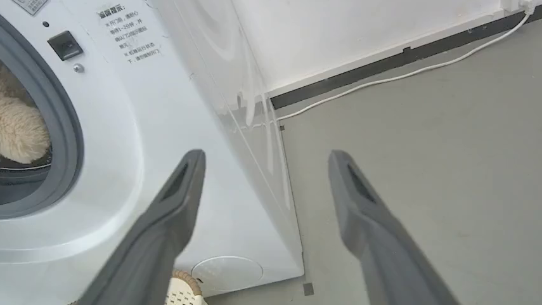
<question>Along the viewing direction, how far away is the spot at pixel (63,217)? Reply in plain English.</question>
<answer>The depth of the spot at pixel (63,217) is 410 mm.</answer>
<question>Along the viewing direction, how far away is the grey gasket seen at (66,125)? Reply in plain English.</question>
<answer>The depth of the grey gasket seen at (66,125) is 314 mm.</answer>
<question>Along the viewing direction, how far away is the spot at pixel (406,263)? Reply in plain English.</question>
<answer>The depth of the spot at pixel (406,263) is 71 mm.</answer>
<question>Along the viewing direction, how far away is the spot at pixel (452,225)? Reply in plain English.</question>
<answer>The depth of the spot at pixel (452,225) is 531 mm.</answer>
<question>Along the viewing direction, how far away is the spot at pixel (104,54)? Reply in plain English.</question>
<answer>The depth of the spot at pixel (104,54) is 250 mm.</answer>
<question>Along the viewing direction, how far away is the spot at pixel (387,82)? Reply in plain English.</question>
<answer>The depth of the spot at pixel (387,82) is 848 mm.</answer>
